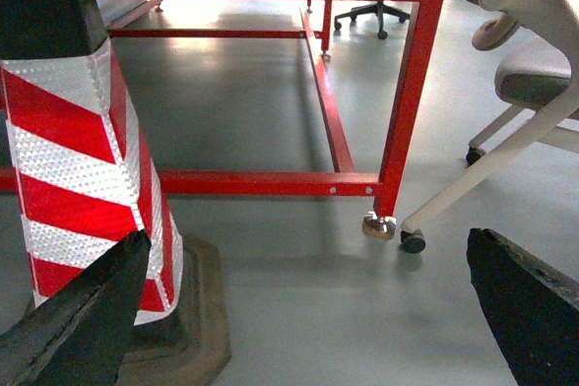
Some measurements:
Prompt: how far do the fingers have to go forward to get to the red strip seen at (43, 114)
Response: 13.2in

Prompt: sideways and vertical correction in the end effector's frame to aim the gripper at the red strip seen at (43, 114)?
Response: left 10.8in, down 4.5in

